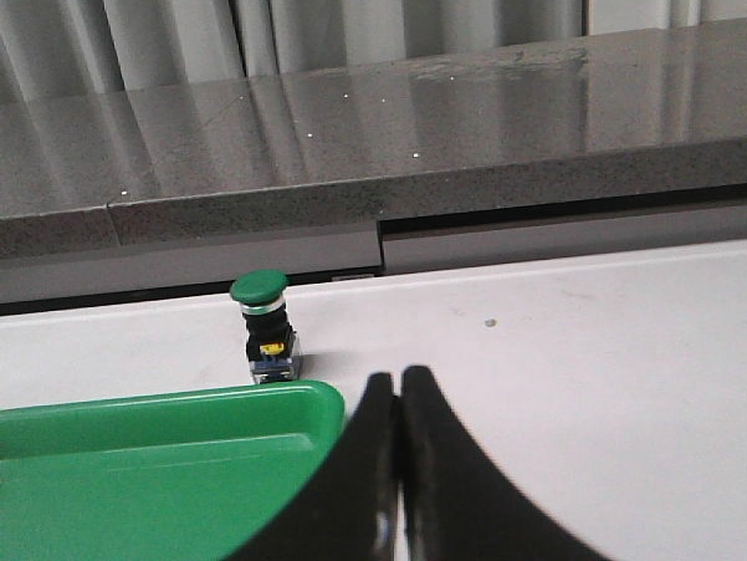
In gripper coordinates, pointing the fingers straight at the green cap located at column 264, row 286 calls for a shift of 0.09 m left and 0.10 m down.
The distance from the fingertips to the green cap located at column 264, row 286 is 0.30 m.
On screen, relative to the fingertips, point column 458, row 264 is higher.
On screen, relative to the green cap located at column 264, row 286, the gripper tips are lower.
